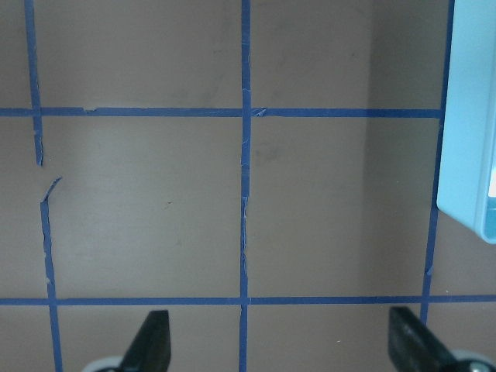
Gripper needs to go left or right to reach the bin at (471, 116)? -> My answer: right.
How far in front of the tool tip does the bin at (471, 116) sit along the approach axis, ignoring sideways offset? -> 22.3cm from the fingertips.
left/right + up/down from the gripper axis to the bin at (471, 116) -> It's 21.9cm to the right and 11.1cm up in the gripper's frame.
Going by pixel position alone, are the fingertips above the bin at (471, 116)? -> No.
